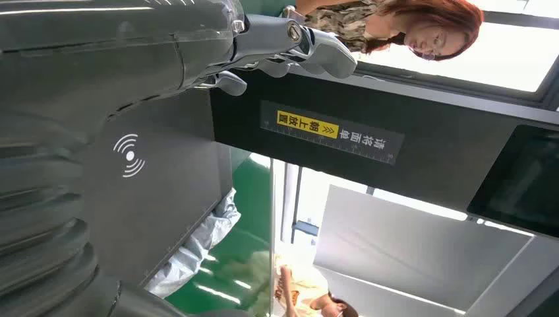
- How far does the surface at (293, 73) lie from the point of view of this shot? (in millimeters) Roughly is fine. Tell me briefly.
- Somewhere near 359 mm.
